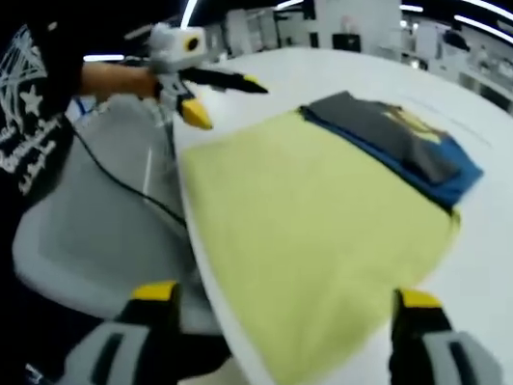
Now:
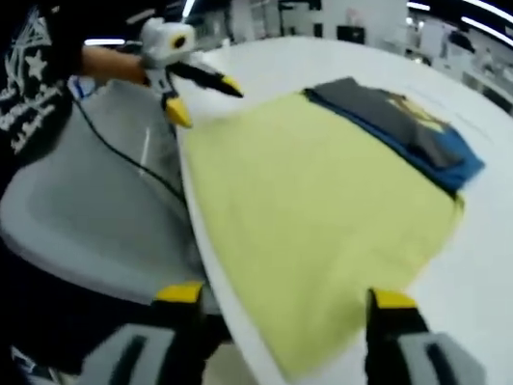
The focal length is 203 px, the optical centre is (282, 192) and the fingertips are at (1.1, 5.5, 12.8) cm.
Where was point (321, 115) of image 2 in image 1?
[316, 134]
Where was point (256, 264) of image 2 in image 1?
[252, 286]
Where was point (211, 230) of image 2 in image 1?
[210, 251]
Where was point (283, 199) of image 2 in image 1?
[278, 223]
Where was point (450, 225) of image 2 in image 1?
[446, 241]
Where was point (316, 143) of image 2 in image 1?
[311, 165]
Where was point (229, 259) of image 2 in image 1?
[226, 278]
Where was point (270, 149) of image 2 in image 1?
[266, 172]
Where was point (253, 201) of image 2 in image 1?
[250, 224]
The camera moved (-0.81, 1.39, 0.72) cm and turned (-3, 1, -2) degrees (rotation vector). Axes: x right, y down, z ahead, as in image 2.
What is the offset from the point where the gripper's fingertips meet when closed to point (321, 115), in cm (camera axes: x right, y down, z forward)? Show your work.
Match in image 1: (316, 134)
Lens distortion: small
With the camera's turn undone = (316, 134) rotated by (3, -1, 2) degrees = (315, 124)
Disparity in y = 124 - 115 = 9 px, too small to triangulate
Depth ~ 30.4 cm
Right of the camera ~ 6.3 cm
Down from the camera ~ -12.5 cm
Offset = (right, down, depth) - fingertips = (6.3, -12.5, 30.4) - (1.1, 5.5, 12.8) = (5.2, -18.0, 17.6) cm
Would the fingertips close on that exact spot? no
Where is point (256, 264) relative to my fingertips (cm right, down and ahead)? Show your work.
Match in image 1: (252, 286)
Lens distortion: too large to triangulate
Depth ~ 15.2 cm
Right of the camera ~ -2.0 cm
Down from the camera ~ 5.7 cm
Offset = (right, down, depth) - fingertips = (-2.0, 5.7, 15.2) - (1.1, 5.5, 12.8) = (-3.1, 0.2, 2.4) cm
Would the fingertips close on that exact spot? no
